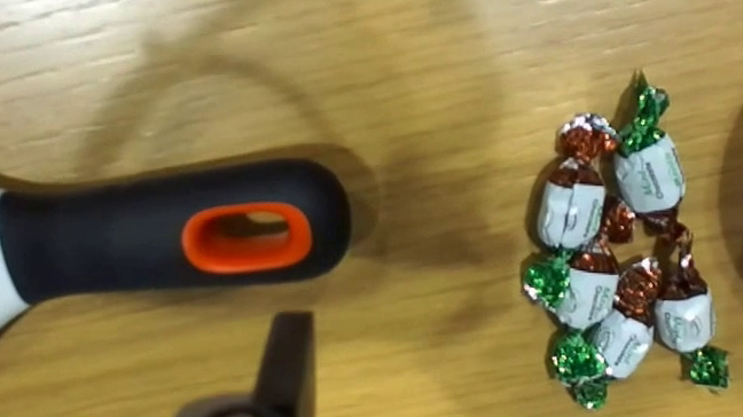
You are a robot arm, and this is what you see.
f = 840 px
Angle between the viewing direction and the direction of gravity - 18 deg
